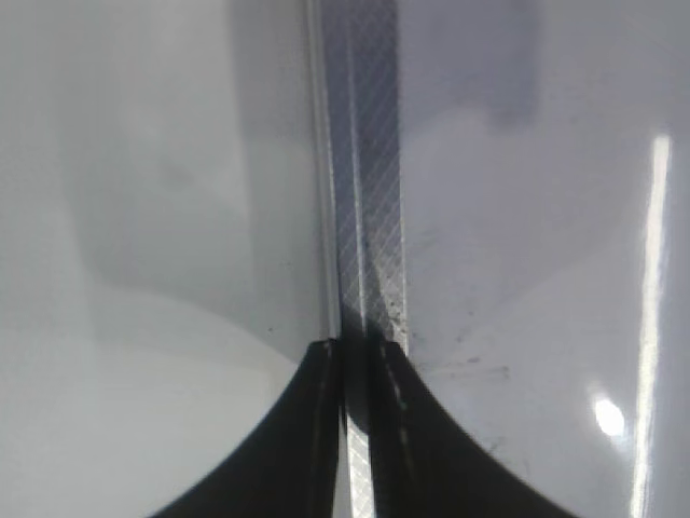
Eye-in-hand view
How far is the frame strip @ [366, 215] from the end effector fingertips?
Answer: 1.5 inches.
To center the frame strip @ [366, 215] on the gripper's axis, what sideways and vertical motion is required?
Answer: 0.1 inches right and 1.3 inches up.
